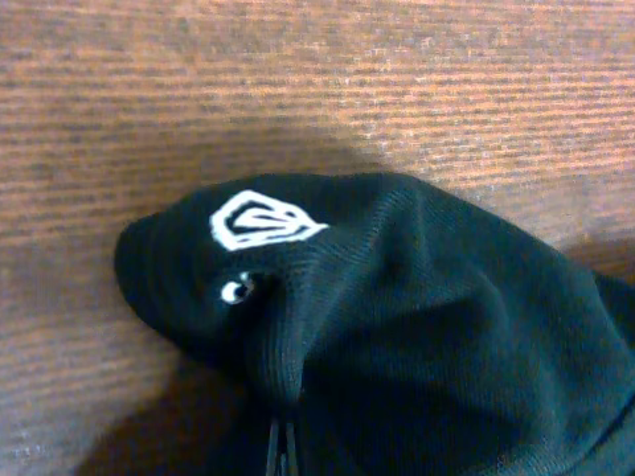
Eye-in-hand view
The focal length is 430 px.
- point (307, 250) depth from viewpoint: 0.084m.
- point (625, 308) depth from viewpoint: 0.131m.
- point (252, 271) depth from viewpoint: 0.080m.
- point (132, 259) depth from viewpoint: 0.085m.
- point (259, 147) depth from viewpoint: 0.096m.
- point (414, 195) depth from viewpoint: 0.101m.
